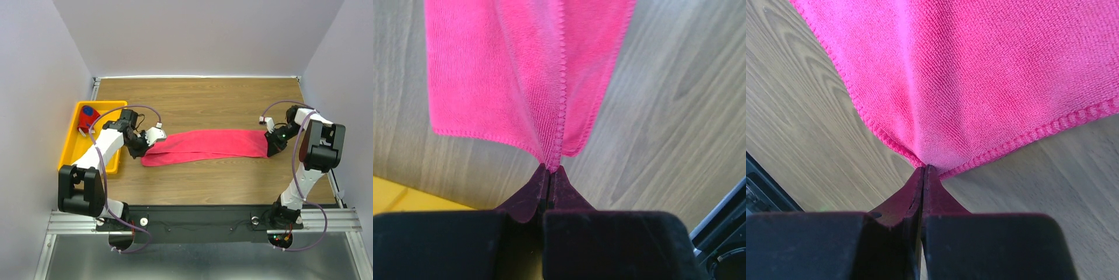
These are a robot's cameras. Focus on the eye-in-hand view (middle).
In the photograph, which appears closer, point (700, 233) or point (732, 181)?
point (732, 181)

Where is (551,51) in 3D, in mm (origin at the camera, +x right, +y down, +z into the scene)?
(-7, -65, 159)

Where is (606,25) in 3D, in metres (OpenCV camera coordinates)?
(0.033, -0.086, 0.165)

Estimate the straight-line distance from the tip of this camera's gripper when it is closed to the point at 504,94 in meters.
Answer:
0.075

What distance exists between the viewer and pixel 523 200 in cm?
8.7

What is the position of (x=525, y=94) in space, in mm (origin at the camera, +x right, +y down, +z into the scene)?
(-26, -36, 168)

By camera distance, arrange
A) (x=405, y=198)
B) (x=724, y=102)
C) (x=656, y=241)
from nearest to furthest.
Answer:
(x=656, y=241), (x=724, y=102), (x=405, y=198)

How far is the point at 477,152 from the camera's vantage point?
21.6cm

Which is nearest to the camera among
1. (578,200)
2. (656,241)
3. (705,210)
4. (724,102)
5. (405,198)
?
(656,241)

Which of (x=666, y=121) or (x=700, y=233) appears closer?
(x=666, y=121)

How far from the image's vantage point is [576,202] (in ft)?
0.275

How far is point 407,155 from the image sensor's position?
0.218 m

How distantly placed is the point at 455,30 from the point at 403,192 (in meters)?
0.159

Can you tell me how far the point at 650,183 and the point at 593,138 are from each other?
0.263ft

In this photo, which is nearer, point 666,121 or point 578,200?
point 578,200

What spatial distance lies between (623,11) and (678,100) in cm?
8.5

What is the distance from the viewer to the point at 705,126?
20.2cm

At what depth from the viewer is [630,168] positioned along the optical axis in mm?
222

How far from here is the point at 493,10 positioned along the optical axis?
0.159 metres

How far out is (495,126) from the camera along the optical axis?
0.195 m

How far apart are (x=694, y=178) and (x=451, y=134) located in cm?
23.4

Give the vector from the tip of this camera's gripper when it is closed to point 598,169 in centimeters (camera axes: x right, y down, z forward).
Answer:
(4.2, 0.9, 7.4)

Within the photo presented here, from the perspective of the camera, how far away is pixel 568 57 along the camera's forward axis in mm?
170

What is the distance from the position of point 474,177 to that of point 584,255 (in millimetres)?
219

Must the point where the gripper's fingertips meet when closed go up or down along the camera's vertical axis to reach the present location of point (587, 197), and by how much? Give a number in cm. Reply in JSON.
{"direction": "down", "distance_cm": 4.0}

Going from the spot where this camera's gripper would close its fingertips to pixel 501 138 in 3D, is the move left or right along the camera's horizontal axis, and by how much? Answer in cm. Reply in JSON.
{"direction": "left", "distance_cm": 4.6}

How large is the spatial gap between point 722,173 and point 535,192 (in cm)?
21.5
